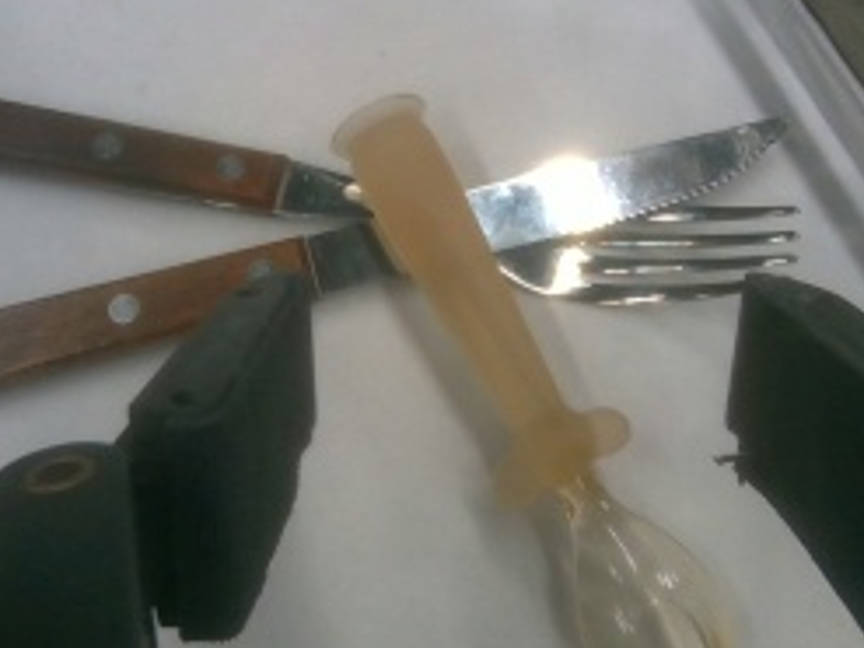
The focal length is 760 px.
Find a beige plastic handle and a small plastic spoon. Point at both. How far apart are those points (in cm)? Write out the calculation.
Beige plastic handle: pixel (386, 138), depth ≈ 15.1 cm
Small plastic spoon: pixel (652, 628), depth ≈ 14.2 cm
Offset across the image ≈ 10.6 cm
Depth offset = 15.1 − 14.2 = 0.9 cm
Straight-line distance = √(offset across the image² + depth offset²) = √(10.6² + 0.9²) = 10.6 cm
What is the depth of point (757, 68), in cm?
18.1
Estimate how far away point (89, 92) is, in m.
0.17
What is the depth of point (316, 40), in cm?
18.0
